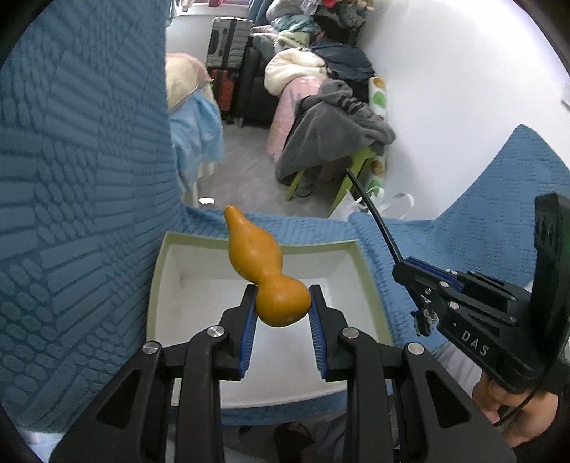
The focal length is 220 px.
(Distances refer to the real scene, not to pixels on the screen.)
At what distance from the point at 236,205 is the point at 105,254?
89.2cm

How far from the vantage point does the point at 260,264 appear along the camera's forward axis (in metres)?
0.114

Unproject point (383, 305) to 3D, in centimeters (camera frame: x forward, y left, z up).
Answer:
(34.8, -18.2, -12.5)

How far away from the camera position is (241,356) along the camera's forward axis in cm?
6.8

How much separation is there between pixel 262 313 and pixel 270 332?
205 millimetres

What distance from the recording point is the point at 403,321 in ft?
1.110

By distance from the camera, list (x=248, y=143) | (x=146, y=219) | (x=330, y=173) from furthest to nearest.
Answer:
(x=248, y=143)
(x=330, y=173)
(x=146, y=219)

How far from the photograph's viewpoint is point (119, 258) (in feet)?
0.466

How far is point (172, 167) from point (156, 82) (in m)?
0.129

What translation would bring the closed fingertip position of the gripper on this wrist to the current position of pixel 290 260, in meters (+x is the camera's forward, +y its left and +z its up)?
(0.148, -0.012, 0.002)

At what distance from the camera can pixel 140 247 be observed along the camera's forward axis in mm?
182

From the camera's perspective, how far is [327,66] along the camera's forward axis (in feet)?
2.937

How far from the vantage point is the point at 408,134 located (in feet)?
2.612

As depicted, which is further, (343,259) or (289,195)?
(289,195)

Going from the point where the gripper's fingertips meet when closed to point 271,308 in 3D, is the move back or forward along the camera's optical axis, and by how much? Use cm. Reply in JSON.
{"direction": "back", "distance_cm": 3.2}

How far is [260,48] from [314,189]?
1023mm

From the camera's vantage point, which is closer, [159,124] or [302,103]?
[159,124]

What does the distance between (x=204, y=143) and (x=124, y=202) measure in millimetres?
464

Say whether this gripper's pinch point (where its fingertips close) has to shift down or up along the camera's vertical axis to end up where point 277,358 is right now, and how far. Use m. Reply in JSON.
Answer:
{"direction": "down", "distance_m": 0.130}

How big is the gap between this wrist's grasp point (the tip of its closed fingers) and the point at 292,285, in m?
0.028

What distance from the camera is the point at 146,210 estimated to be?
197mm

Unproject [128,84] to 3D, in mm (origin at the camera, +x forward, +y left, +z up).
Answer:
(119, 132, 130)

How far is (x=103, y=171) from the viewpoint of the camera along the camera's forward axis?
0.381 ft

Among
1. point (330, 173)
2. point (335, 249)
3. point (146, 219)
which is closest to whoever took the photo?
point (146, 219)

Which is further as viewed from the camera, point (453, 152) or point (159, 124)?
point (453, 152)

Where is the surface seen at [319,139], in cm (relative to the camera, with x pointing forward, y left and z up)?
(78.5, -14.8, 37.0)
